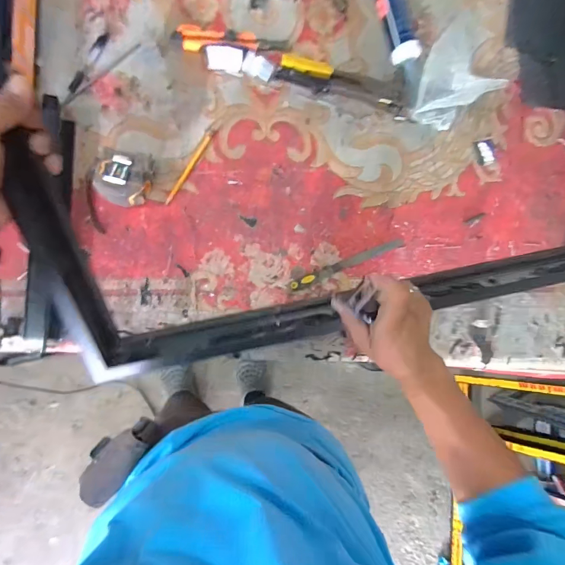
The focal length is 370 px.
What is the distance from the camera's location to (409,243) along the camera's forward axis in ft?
2.290

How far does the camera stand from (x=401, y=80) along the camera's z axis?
0.724 meters

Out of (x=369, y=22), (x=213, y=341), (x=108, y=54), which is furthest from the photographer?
(x=369, y=22)

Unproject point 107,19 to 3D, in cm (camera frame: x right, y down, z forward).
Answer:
(-30.1, -44.5, 68.2)

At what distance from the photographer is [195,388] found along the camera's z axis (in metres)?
1.313

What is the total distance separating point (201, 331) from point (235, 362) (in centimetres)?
87.0

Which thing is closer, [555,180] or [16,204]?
[16,204]

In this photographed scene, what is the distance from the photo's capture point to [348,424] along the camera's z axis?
1.413 metres

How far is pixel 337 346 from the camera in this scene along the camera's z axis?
0.640m

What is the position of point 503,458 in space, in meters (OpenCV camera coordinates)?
(0.225, 0.181, 0.358)

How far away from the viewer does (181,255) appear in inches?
25.01

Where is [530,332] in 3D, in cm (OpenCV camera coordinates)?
(47.1, 9.9, 69.3)

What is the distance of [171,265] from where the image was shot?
626 mm

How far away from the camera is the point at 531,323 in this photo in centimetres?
69.9

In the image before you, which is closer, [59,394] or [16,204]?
[16,204]

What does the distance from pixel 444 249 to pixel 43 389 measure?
4.350 feet

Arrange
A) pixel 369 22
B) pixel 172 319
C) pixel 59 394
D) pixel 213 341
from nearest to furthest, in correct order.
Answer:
1. pixel 213 341
2. pixel 172 319
3. pixel 369 22
4. pixel 59 394

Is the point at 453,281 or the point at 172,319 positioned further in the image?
the point at 172,319

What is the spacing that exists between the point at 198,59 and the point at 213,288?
404 millimetres

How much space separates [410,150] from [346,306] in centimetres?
46.7

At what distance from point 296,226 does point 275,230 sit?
41 millimetres

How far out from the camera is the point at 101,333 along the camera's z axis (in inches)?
16.13

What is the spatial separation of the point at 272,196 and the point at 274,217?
1.62 inches
